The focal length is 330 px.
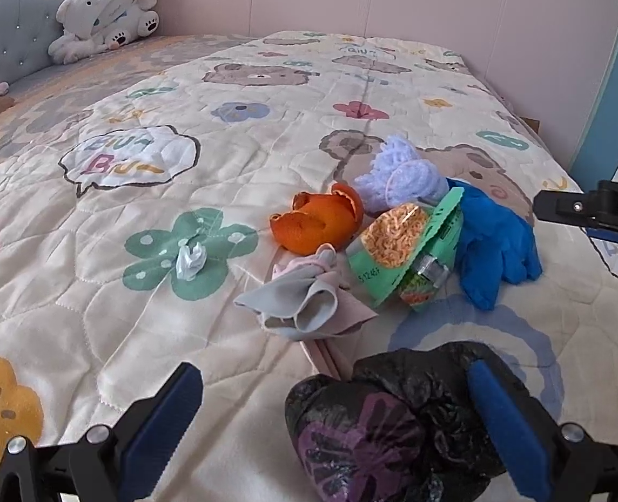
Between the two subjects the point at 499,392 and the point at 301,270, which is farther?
the point at 301,270

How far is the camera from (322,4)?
1.281 m

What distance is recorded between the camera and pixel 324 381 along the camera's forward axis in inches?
4.73

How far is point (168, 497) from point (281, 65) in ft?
2.679

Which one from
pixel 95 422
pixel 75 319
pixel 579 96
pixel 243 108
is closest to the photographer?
pixel 95 422

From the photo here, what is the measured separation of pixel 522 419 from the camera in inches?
2.47

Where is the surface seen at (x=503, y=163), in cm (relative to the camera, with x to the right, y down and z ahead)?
(25.4, -12.0, 37.6)

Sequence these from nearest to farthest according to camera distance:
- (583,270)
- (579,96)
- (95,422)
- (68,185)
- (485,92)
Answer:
(95,422)
(583,270)
(68,185)
(485,92)
(579,96)

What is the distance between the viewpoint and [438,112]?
521 mm

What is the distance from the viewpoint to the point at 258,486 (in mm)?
100

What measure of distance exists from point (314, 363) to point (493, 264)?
14.0 centimetres

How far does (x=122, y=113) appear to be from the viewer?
1.410 ft

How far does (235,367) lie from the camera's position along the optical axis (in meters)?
0.147

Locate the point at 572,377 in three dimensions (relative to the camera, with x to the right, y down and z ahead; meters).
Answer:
(0.157, 0.074, 0.142)

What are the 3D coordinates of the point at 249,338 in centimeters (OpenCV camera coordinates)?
(-3.0, 4.4, 16.2)

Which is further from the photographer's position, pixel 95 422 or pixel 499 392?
pixel 95 422

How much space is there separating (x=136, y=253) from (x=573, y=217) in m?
0.269

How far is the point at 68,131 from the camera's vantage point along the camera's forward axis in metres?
0.377

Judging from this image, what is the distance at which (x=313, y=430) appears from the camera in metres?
0.094

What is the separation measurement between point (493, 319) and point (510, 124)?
545mm

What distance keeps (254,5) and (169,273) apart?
1745 millimetres

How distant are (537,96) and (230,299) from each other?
5.647ft

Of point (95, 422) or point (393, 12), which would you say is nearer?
point (95, 422)
